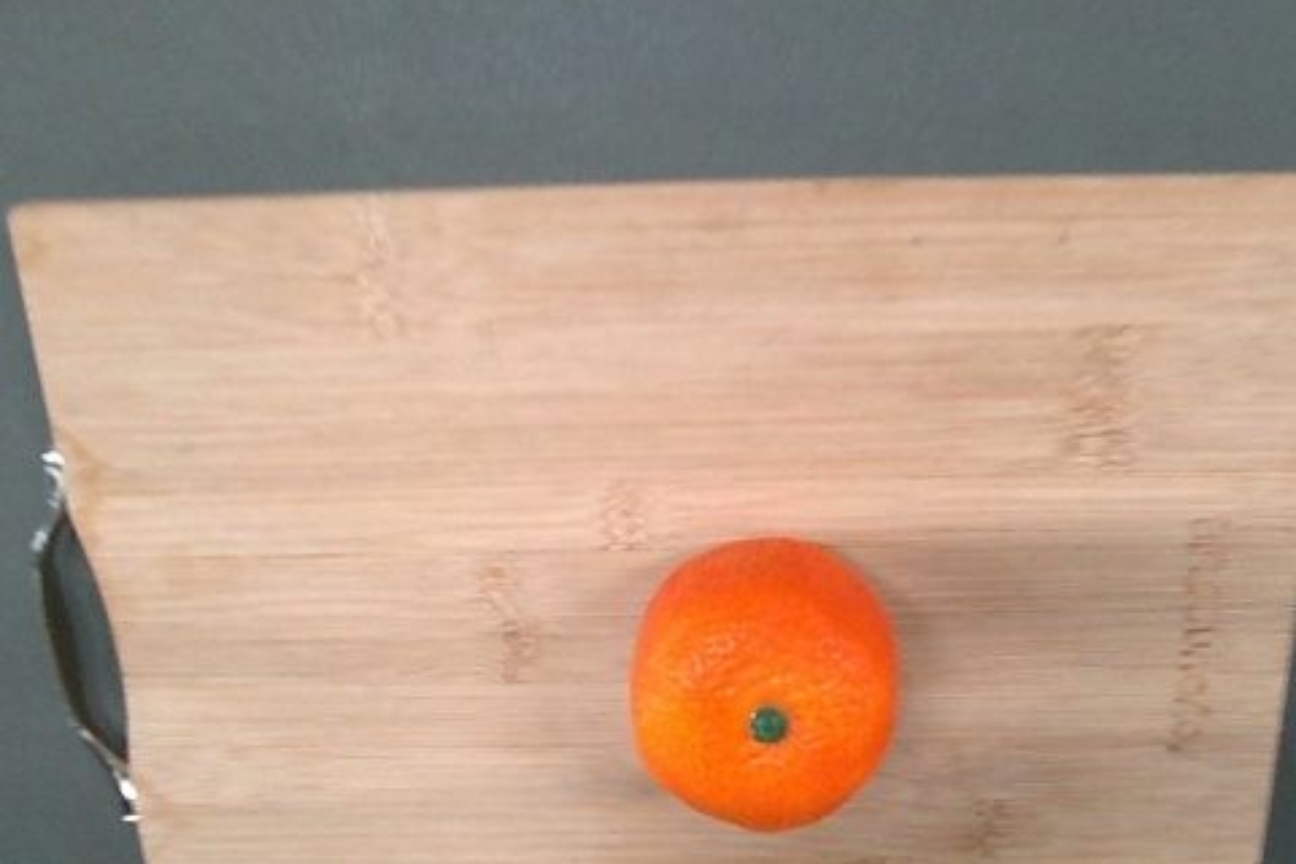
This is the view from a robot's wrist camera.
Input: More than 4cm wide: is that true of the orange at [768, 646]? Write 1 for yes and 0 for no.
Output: 1
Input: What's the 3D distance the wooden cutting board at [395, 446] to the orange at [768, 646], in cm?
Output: Approx. 11.6cm.
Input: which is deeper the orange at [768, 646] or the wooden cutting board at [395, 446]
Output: The wooden cutting board.
